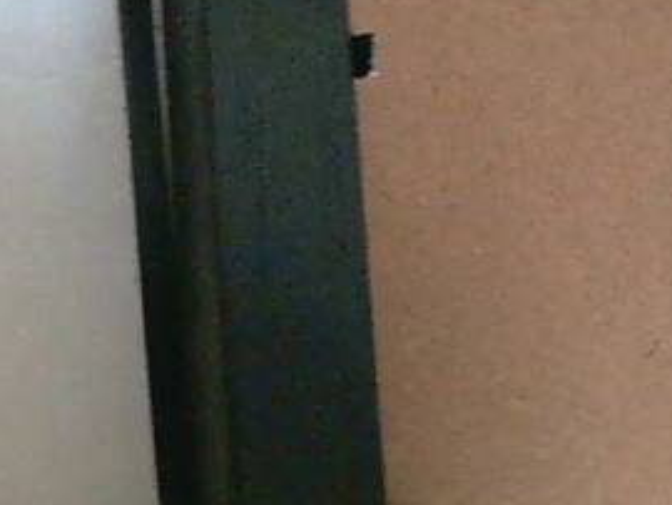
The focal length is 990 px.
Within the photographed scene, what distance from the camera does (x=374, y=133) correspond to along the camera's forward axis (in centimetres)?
11.0

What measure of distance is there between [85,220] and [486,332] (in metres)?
0.047

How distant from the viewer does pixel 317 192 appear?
0.319 ft

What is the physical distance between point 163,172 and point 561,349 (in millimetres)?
51

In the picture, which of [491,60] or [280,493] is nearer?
[280,493]

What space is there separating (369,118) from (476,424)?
1.42 inches

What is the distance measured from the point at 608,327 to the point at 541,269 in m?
0.011

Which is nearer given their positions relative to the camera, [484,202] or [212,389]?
[212,389]

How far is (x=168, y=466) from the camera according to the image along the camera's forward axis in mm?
98

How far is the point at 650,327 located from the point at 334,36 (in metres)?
0.054

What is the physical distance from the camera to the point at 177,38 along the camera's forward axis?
0.321ft

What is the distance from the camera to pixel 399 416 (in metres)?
0.107

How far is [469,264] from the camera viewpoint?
11.3 centimetres

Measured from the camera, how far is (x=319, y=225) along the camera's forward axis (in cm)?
9.7

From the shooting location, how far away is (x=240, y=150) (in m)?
0.094

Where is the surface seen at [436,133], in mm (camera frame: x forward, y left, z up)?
(113, -11, 14)

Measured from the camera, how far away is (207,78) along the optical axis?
94 millimetres

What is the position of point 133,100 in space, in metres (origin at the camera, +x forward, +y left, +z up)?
(0.100, 0.021, 0.016)

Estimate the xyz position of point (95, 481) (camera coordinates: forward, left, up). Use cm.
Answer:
(9.5, 2.4, -2.2)

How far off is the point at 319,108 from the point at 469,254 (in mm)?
27
